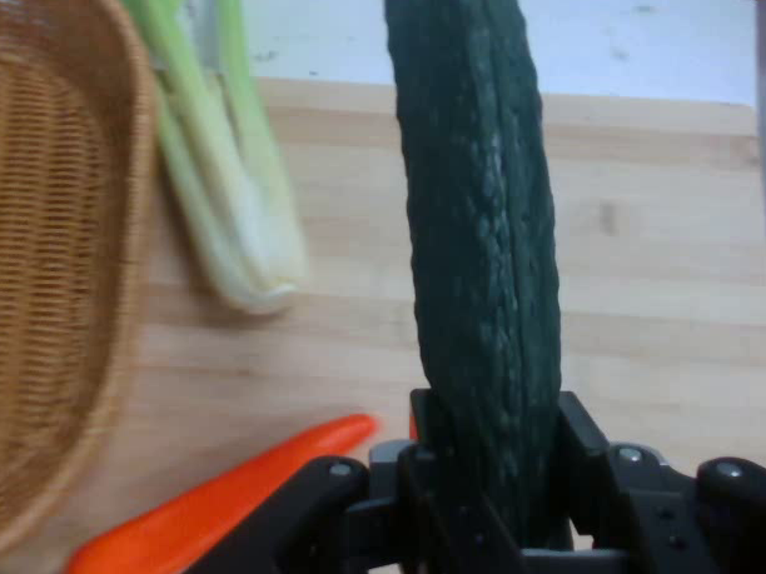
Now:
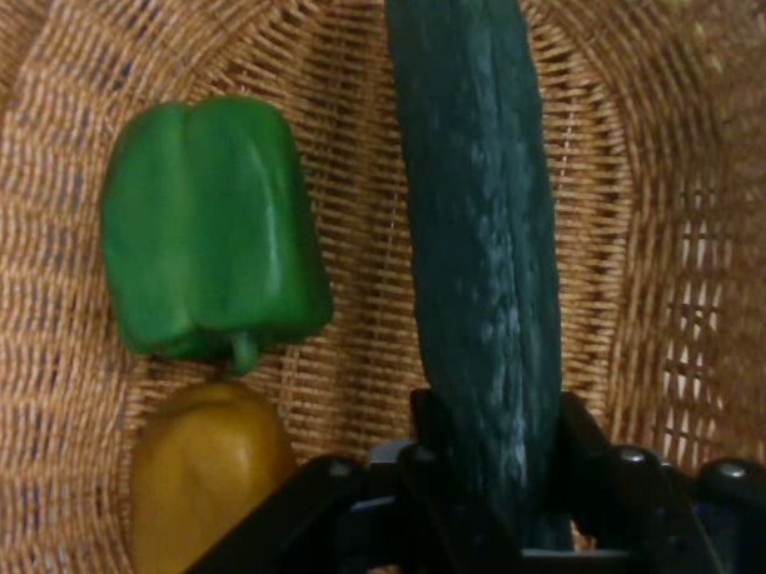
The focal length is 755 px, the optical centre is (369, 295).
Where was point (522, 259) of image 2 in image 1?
moved
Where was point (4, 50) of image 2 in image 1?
out of view
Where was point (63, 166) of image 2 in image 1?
out of view
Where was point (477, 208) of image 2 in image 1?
moved
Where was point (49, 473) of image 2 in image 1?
out of view
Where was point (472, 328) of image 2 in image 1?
moved
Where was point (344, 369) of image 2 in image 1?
out of view
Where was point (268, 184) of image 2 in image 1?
out of view
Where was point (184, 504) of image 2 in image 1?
out of view
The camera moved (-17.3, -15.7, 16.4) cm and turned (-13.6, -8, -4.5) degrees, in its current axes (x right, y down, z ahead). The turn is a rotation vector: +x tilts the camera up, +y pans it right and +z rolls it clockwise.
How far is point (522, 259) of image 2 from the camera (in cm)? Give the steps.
In image 1: it moved, so can't triangulate
Depth by eye ~ 15.3 cm
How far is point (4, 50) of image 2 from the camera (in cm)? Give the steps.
In image 1: out of view, so can't triangulate
Depth by eye ~ 24.9 cm
